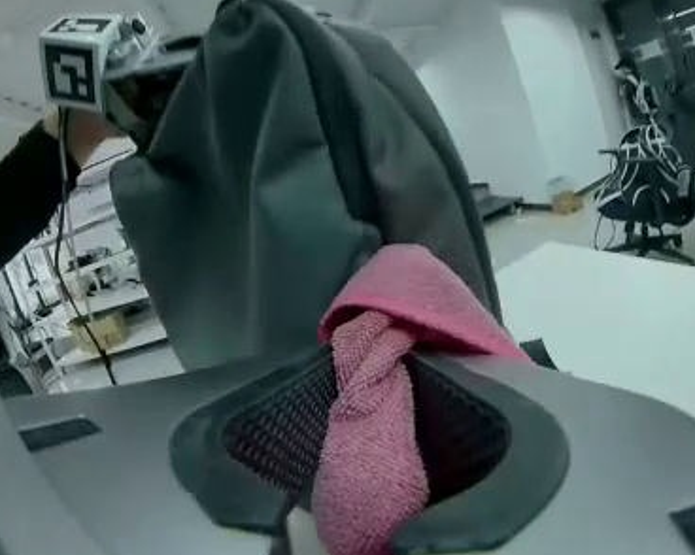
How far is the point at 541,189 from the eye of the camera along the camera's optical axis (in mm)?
2773

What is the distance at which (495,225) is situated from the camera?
3.00 metres

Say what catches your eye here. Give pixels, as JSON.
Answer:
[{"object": "pink knitted cloth", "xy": [406, 299]}]

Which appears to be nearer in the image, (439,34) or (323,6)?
(323,6)

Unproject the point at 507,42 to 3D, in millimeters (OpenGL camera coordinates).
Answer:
(1749, 2466, -2102)

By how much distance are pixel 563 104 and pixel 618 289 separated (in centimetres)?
352.3

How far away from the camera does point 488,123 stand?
9.912 feet

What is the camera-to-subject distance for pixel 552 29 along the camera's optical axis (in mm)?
2079

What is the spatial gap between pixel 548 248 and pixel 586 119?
364.3 centimetres

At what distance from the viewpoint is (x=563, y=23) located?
6.786ft

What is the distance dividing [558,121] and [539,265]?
3.23 meters

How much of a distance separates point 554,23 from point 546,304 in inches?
162.13

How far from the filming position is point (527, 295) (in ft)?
1.62

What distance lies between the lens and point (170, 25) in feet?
5.65

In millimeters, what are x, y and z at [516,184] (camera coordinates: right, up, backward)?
(2143, 1093, -3087)

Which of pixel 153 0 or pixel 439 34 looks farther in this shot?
pixel 439 34

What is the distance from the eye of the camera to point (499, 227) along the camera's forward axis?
289.6cm

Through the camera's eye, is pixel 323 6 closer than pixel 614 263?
No
